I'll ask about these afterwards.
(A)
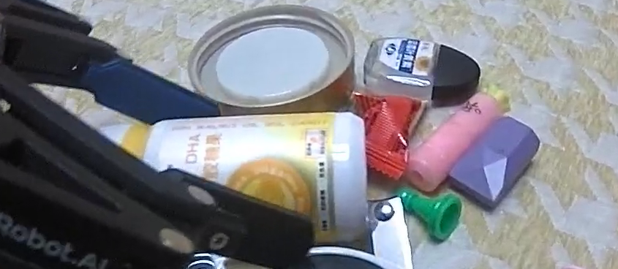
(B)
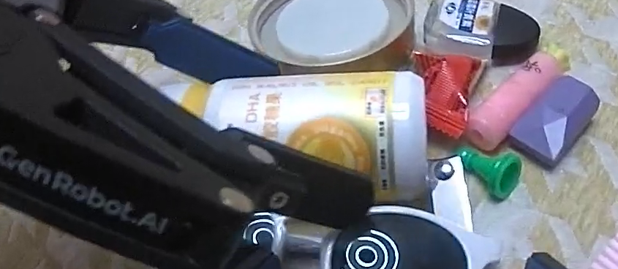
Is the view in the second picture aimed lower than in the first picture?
yes
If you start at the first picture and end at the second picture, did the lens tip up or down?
down
